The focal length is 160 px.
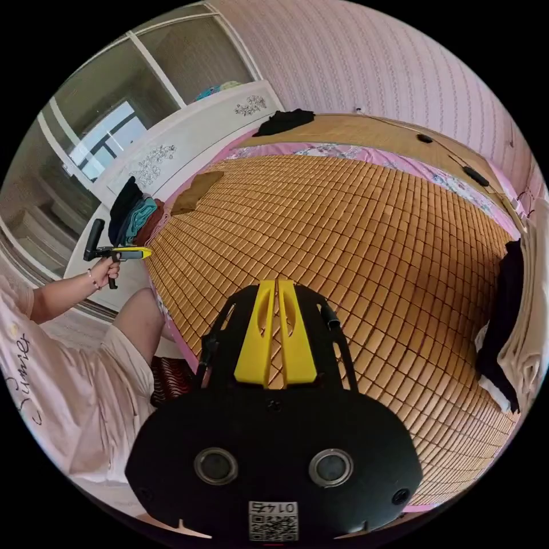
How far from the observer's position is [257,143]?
843 millimetres

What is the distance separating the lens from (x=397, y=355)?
18.8 cm

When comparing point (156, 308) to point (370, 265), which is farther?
point (156, 308)

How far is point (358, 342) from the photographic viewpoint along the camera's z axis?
0.718 ft

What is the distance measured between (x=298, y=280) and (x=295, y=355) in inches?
9.48

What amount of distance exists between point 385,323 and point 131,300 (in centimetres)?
72.1

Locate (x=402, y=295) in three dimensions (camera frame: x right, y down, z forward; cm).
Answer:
(21.8, 2.6, 22.4)

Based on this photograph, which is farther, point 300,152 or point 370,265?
point 300,152

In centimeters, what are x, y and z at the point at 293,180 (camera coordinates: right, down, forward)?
(5.9, -32.6, 46.5)

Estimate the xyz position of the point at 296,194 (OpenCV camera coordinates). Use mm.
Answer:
(61, -252, 426)

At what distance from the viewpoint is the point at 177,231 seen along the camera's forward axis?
574 millimetres

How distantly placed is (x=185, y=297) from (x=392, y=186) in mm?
656

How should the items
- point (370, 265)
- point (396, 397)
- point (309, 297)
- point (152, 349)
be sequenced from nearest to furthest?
point (309, 297)
point (396, 397)
point (370, 265)
point (152, 349)

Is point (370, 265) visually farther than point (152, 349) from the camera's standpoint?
No

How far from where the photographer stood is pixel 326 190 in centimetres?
39.3

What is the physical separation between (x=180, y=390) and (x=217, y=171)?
3.326 ft

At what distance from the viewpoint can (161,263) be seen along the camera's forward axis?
517 millimetres

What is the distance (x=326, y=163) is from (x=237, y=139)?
3.434 feet

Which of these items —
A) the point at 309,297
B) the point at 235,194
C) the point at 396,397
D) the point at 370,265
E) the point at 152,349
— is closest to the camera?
the point at 309,297

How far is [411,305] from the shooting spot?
21.2 centimetres

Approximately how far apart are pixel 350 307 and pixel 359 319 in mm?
25

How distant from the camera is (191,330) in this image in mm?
336

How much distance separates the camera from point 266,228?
39.7 cm
